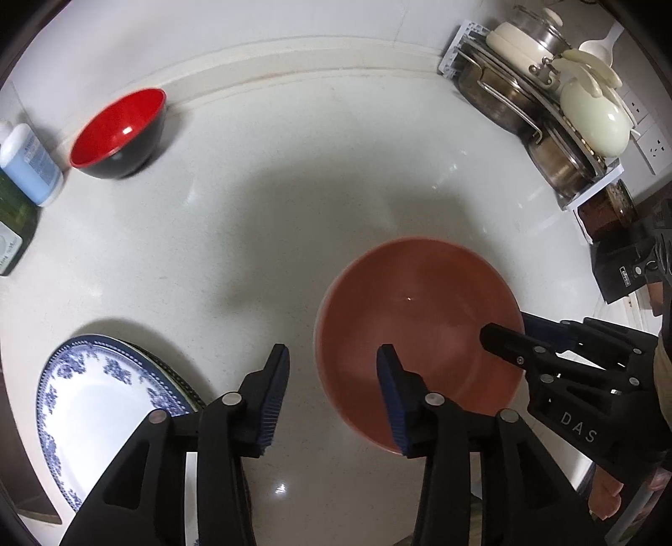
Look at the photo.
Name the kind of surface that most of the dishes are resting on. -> They are resting on a smooth, white countertop.
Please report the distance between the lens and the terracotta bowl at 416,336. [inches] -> 6.6
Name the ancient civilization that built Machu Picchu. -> Machu Picchu was built by the Inca civilization.
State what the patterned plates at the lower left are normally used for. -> They are normally used for serving or eating food.
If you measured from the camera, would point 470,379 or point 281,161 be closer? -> point 470,379
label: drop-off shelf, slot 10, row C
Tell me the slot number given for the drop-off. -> The slot number given is 10.
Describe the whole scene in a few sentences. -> Black gripper jaws reach over a pale kitchen counter with a pinkish-brown bowl and a stack of plates with a blue floral pattern. A bowl that is red inside and dark outside sits near the wall, next to some bottles. Metal pots and a pale green kettle-like vessel are gathered around a rack in the upper right corner.
